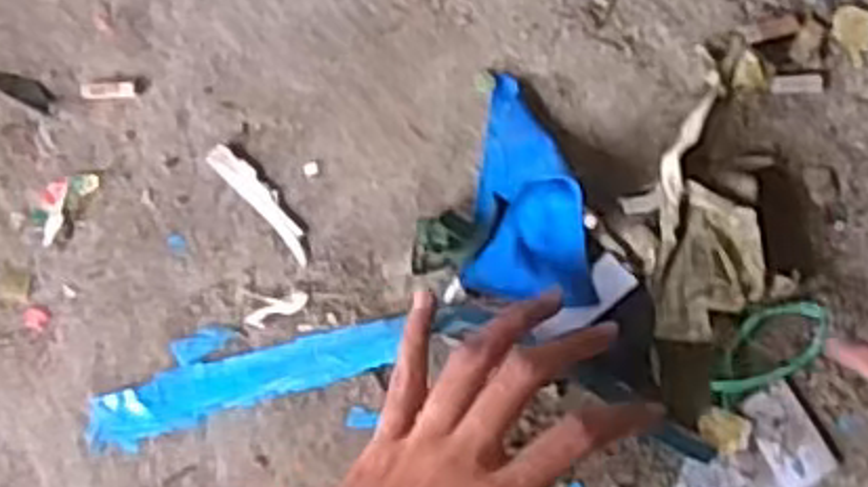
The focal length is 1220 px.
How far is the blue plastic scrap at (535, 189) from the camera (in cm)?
50.3
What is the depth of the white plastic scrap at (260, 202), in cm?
51.4
